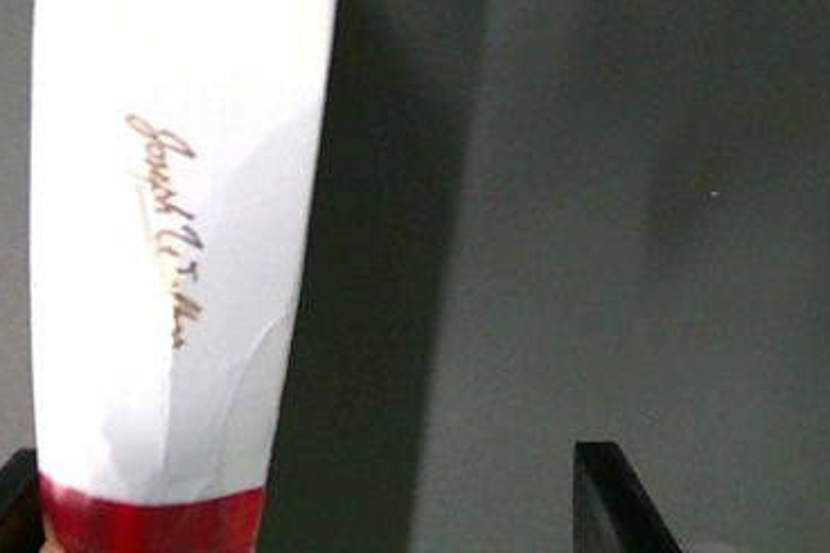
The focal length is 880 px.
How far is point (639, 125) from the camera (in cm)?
19.9
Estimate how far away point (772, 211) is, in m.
0.205
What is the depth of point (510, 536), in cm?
21.0
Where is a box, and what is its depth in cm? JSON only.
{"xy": [181, 244], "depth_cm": 11.8}
